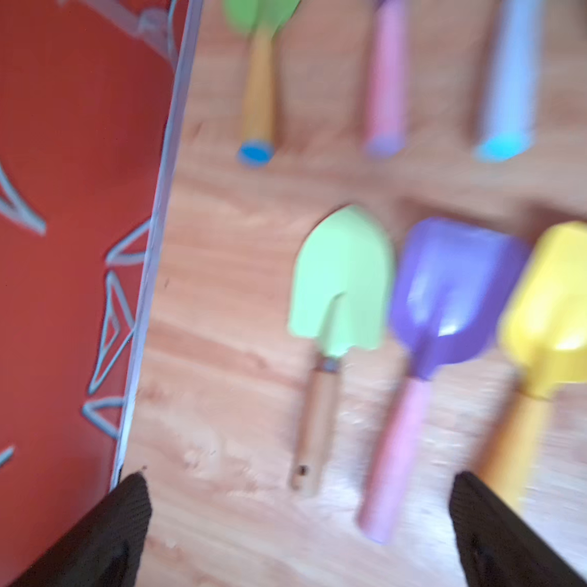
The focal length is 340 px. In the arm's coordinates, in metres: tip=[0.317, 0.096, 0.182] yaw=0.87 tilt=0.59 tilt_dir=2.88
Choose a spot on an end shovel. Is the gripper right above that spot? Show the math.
End shovel: pixel (341, 287)
Going straight down, the gripper lands at: (358, 379)
Offset right in the picture ≈ -0.011 m
Offset up in the picture ≈ 0.066 m
Picture right, in the arm's axes = (cos(yaw), sin(yaw)) = (cos(0.87), sin(0.87)) = (0.645, 0.764)
Picture up, in the arm's axes = (-sin(yaw), cos(yaw)) = (-0.764, 0.645)
Move = offset right · picture right + offset up · picture up = -0.011 · (0.645, 0.764) + 0.066 · (-0.764, 0.645) = (-0.058, 0.034) m
New position = tip + move = (0.317, 0.096) + (-0.058, 0.034) = (0.259, 0.130) m
Length of the move = √((-0.058)² + 0.034²) = 0.067 m
Lined up (within 0.02 m)? 0.067 ≥ 0.02, so no
